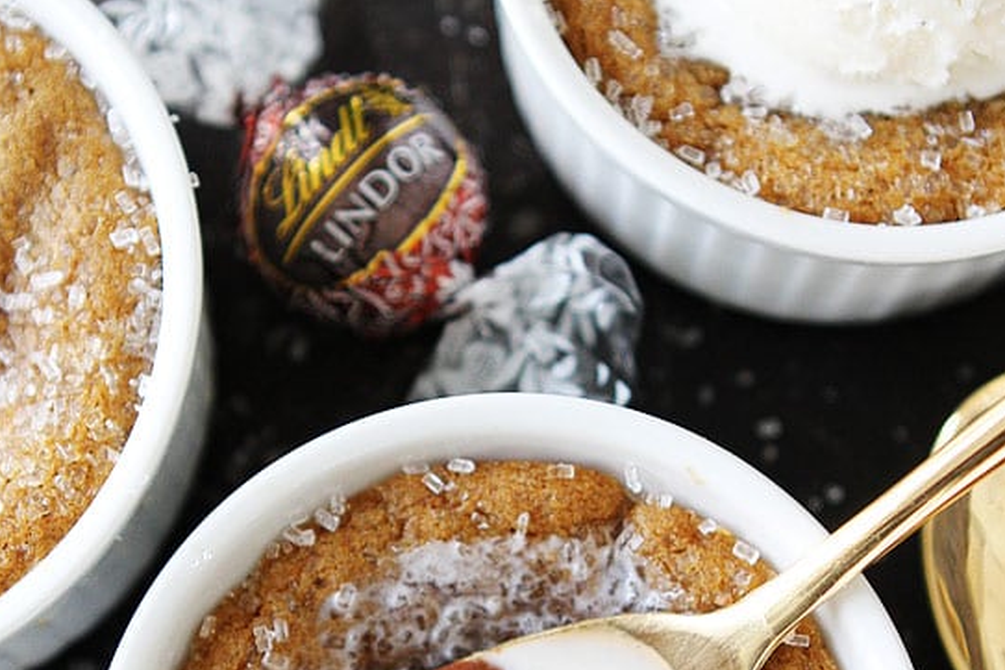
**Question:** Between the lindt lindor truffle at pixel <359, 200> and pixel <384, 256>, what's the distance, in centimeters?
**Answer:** 0.7 cm

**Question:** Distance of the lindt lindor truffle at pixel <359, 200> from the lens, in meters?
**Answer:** 0.282 m

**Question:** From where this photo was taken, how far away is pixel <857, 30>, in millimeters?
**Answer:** 267 mm

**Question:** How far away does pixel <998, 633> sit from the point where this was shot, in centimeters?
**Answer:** 29.3 cm

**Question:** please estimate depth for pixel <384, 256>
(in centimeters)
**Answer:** 28.5 cm

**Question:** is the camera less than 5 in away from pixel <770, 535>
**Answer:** nope

